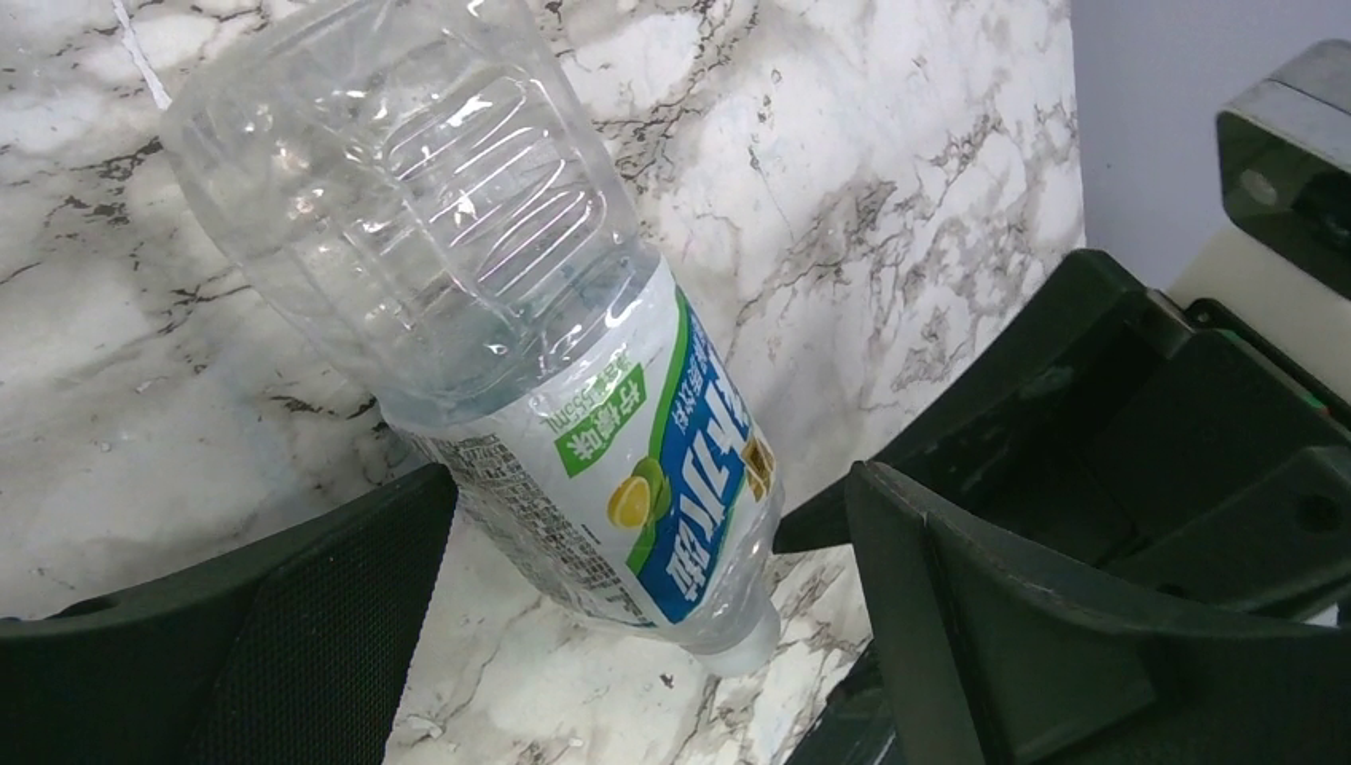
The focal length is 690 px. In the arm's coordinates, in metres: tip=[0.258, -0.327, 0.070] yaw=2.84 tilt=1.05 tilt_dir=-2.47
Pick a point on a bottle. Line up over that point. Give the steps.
Bottle: pixel (579, 413)
Where the gripper would land: (648, 477)
Gap right in the image ≈ -0.017 m
Gap up in the image ≈ 0.015 m
Image right, in the arm's axes = (cos(yaw), sin(yaw)) = (cos(2.84), sin(2.84)) = (-0.955, 0.297)
Image up, in the arm's axes = (-sin(yaw), cos(yaw)) = (-0.297, -0.955)
Move = gap right × image right + gap up × image up = -0.017 × (-0.955, 0.297) + 0.015 × (-0.297, -0.955) = (0.012, -0.019) m
Goal = tip + move = (0.258, -0.327) + (0.012, -0.019) = (0.270, -0.346) m
Distance to move = √(0.012² + (-0.019)²) = 0.022 m
Already lined up (within 0.02 m)? 0.022 ≥ 0.02, so no
